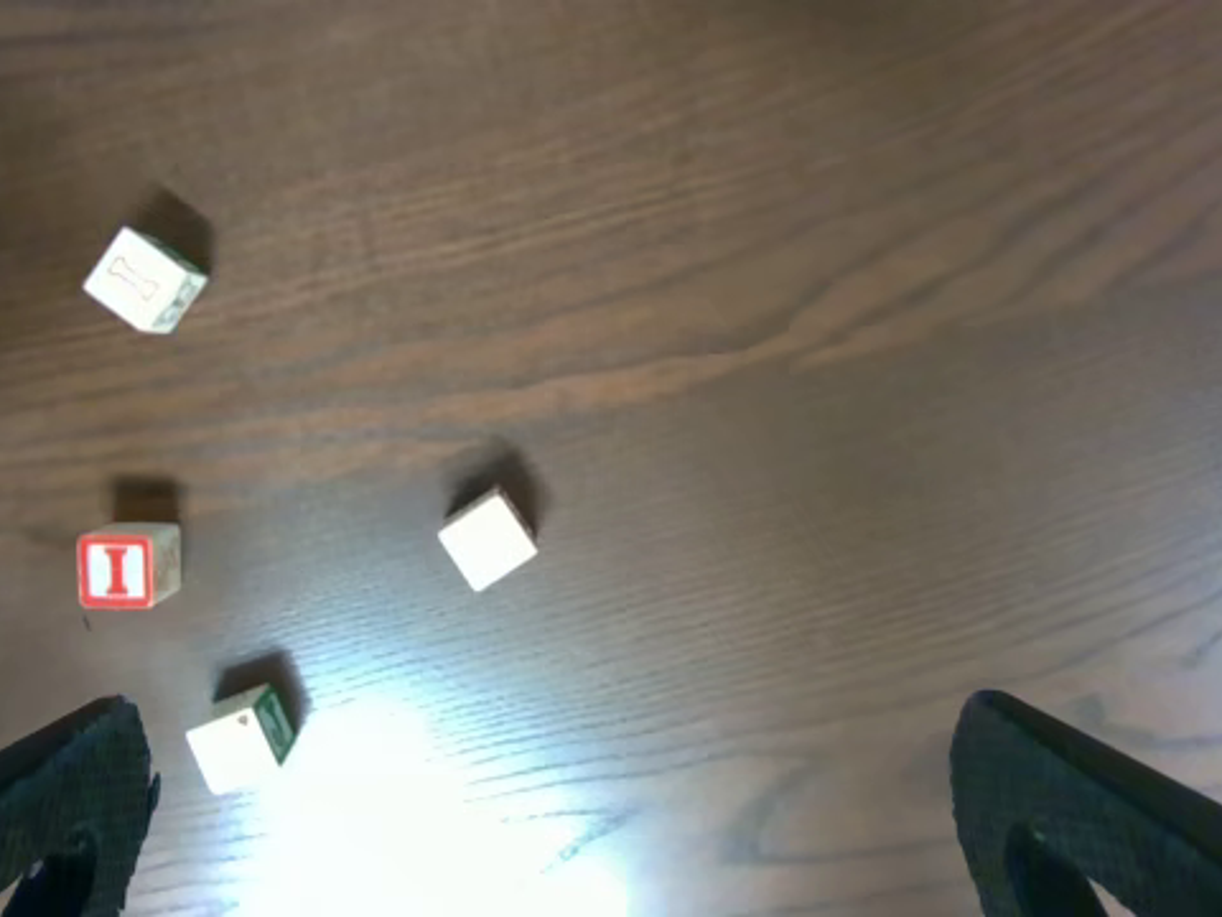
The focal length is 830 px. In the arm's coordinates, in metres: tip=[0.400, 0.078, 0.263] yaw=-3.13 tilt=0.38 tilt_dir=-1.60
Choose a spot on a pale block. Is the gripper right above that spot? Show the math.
Pale block: at (484, 536)
Where the gripper would land: (529, 501)
Offset right in the picture ≈ -0.018 m
Offset up in the picture ≈ -0.011 m
Picture right, in the arm's axes = (cos(yaw), sin(yaw)) = (cos(-3.13), sin(-3.13)) = (-1.000, -0.012)
Picture up, in the arm's axes = (-sin(yaw), cos(yaw)) = (0.012, -1.000)
Move = offset right · picture right + offset up · picture up = -0.018 · (-1.000, -0.012) + (-0.011) · (0.012, -1.000) = (0.018, 0.011) m
New position = tip + move = (0.400, 0.078) + (0.018, 0.011) = (0.418, 0.089) m
Distance to move = √(0.018² + 0.011²) = 0.021 m
Lined up (within 0.02 m)? 0.021 ≥ 0.02, so no
